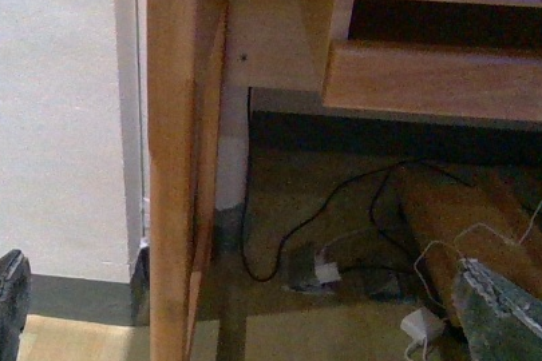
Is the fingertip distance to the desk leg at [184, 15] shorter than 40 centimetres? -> Yes
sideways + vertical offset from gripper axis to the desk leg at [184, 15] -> Left by 1.5 centimetres, down by 3.1 centimetres
